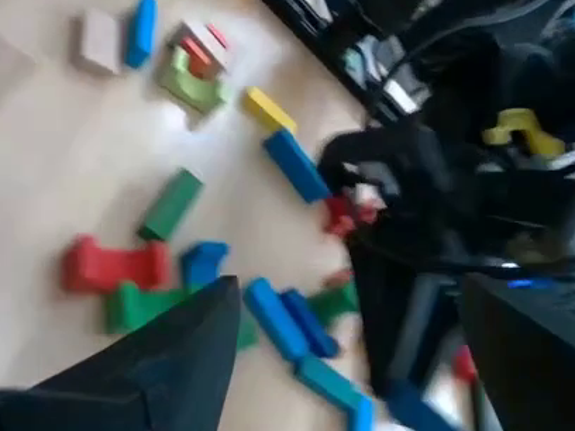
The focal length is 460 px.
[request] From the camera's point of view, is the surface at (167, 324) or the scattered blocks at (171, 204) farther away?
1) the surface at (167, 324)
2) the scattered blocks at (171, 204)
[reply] 2
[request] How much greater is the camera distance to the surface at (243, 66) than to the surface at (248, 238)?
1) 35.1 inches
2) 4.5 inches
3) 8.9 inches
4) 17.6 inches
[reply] 2
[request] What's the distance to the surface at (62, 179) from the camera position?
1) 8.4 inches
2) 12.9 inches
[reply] 2
